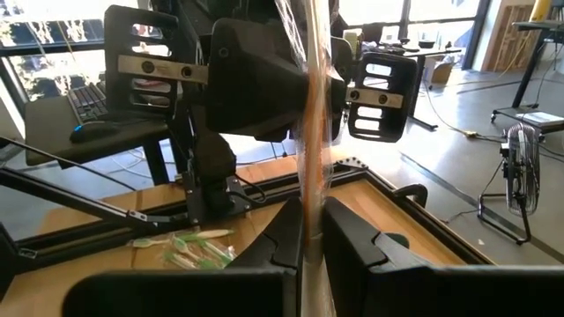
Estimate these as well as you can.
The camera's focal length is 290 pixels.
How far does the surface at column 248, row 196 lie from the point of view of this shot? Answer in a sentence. I'd estimate 63 centimeters.
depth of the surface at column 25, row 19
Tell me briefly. Roughly 258 centimeters.
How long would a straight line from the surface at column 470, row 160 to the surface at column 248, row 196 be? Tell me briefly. ~237 centimeters
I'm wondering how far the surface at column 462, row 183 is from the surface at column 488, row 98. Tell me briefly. 221 centimeters or so.
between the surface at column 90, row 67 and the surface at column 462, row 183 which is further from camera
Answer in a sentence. I think the surface at column 90, row 67.
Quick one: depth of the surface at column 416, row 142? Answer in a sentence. That's 269 centimeters.
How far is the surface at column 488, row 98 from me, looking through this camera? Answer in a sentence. I'd estimate 362 centimeters.
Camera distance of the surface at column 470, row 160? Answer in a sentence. I'd say 236 centimeters.
